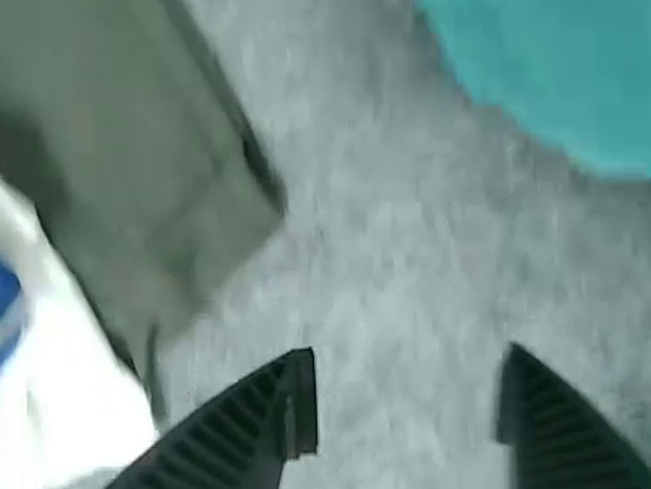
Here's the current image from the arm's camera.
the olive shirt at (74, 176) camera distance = 0.200 m
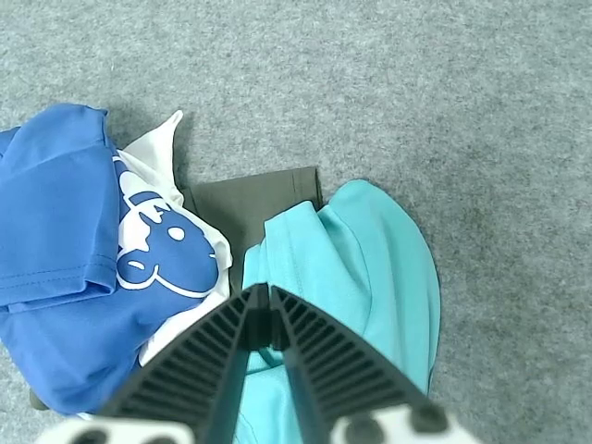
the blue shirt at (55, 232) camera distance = 0.232 m
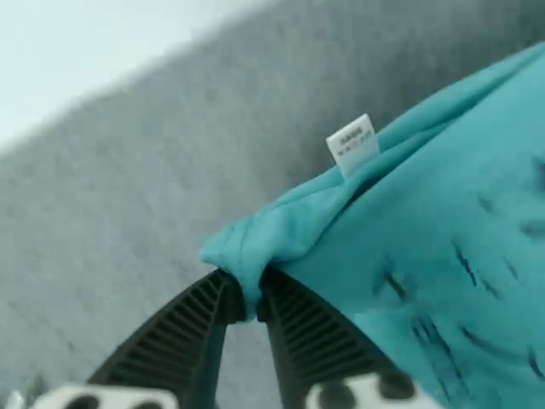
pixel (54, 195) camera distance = 0.239 m
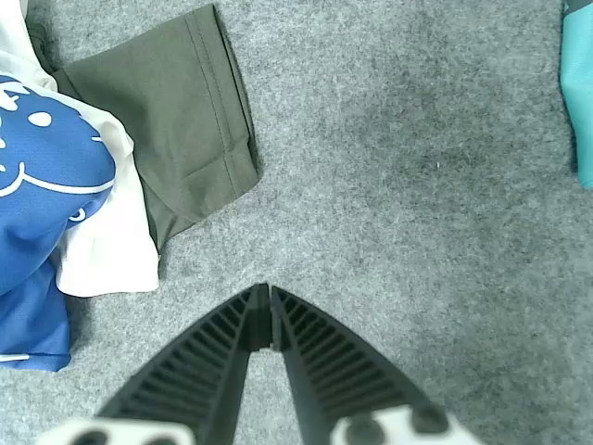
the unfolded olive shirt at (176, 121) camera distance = 0.225 m
